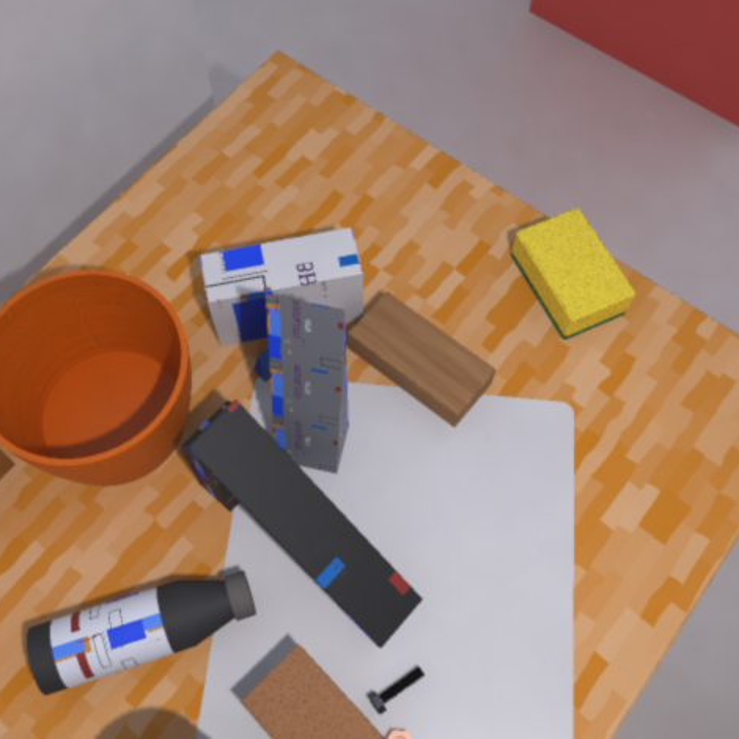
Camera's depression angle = 65°
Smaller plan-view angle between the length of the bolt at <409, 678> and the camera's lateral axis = 34°
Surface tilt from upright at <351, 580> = 60°
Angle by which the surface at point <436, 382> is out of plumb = 90°
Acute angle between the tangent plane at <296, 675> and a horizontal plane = 0°
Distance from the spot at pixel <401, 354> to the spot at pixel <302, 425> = 99 millimetres
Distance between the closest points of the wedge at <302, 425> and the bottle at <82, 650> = 88 millimetres
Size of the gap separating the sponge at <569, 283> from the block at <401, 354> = 68 millimetres
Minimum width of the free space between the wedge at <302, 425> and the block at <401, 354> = 48 millimetres
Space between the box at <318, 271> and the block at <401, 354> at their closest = 7 millimetres
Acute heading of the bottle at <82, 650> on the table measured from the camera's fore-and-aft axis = 71°
